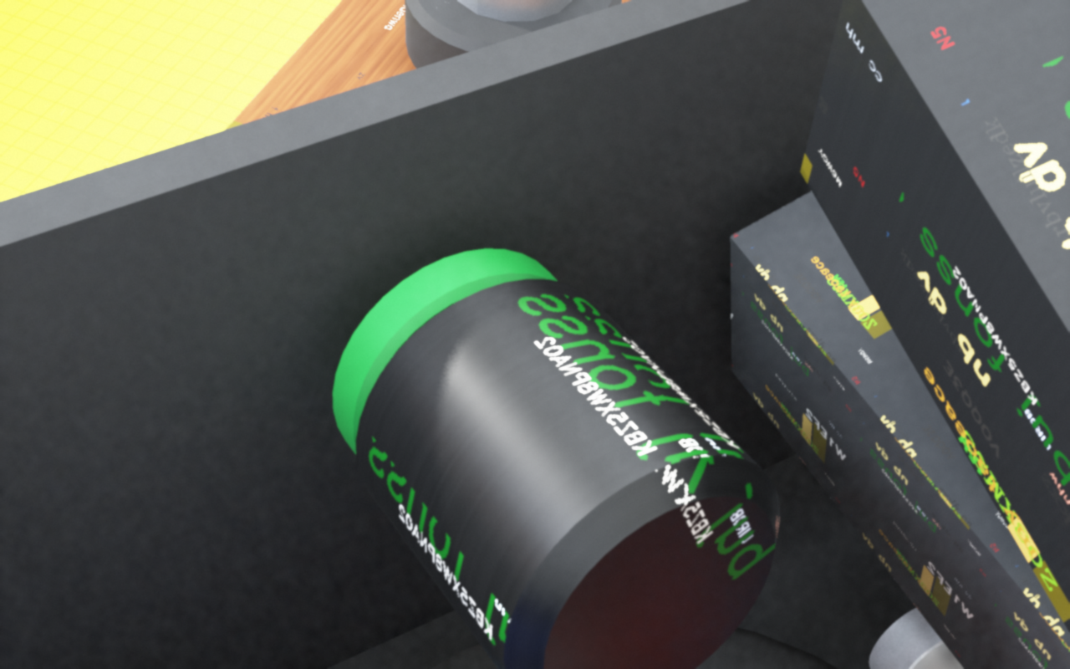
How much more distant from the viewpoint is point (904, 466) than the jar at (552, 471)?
7.3 cm.
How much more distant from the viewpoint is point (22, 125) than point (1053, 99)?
174.0 cm.
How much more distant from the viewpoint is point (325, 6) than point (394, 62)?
150.3 cm.
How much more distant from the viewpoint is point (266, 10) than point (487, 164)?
182.8 cm.
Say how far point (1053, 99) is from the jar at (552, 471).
12.1 cm.
